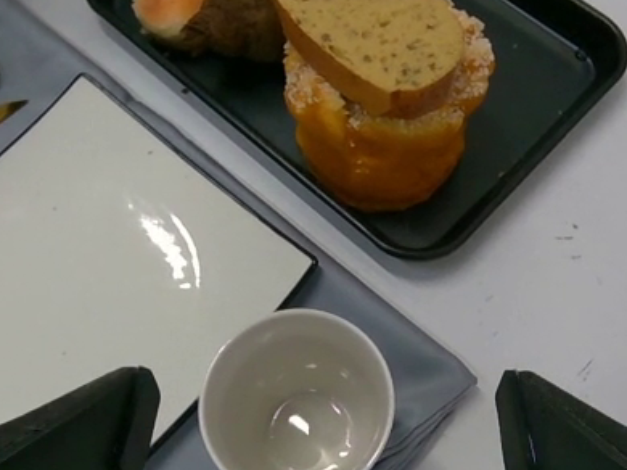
[INFO] Euclidean distance to the cup @ (296, 403) from fingertips: 203 mm
[INFO] tool tip to the bread @ (378, 32) along axis: 235 mm
[INFO] the bread @ (378, 32) horizontal offset from tool tip: 20 mm right
